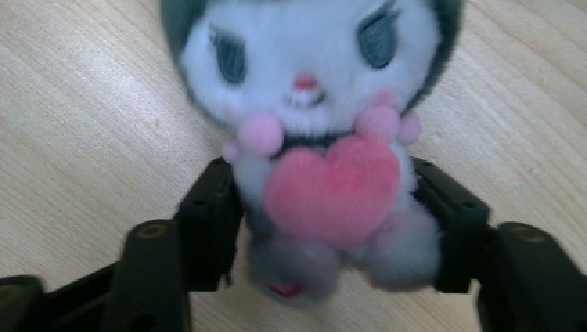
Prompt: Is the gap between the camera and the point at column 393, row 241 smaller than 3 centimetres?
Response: No

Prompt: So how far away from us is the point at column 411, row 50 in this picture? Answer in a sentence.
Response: Relative to the camera, the point at column 411, row 50 sits at a depth of 6.9 centimetres.

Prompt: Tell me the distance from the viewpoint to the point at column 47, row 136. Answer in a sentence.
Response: The point at column 47, row 136 has a depth from the camera of 10.8 centimetres.

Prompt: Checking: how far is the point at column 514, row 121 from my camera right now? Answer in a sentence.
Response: The camera is separated from the point at column 514, row 121 by 11.4 centimetres.

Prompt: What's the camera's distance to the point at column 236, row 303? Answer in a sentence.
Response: From the lens, the point at column 236, row 303 is about 12.3 centimetres away.

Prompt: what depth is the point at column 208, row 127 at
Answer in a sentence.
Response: The point at column 208, row 127 sits 11.0 centimetres from the camera.

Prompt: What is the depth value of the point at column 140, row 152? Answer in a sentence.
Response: The depth of the point at column 140, row 152 is 11.1 centimetres.

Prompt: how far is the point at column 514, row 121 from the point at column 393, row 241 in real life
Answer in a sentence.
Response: The real-world distance between the point at column 393, row 241 and the point at column 514, row 121 is approximately 8.3 centimetres.

